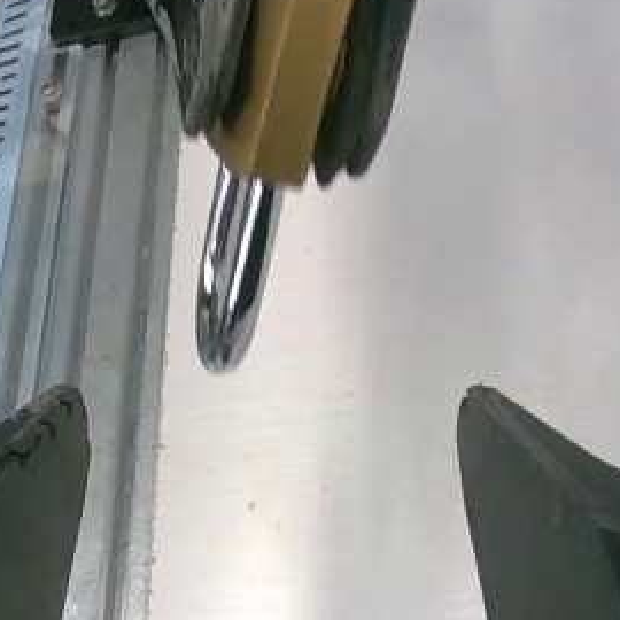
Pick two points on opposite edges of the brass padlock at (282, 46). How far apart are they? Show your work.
Actual size ≈ 1.4 cm
Edges: (249, 37), (338, 61)
Size in the image = √((338 - 249)² + (61 - 37)²) = 92 px
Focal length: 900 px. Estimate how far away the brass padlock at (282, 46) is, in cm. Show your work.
Depth = focal length × actual size / size in the image = 900 × 1.4 / 92 = 13.7 cm
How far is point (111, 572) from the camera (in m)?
0.347
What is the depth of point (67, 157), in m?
0.452
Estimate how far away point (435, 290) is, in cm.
35.5
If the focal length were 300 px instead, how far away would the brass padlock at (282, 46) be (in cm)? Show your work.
Depth = focal length × actual size / size in the image = 300 × 1.4 / 92 = 4.6 cm
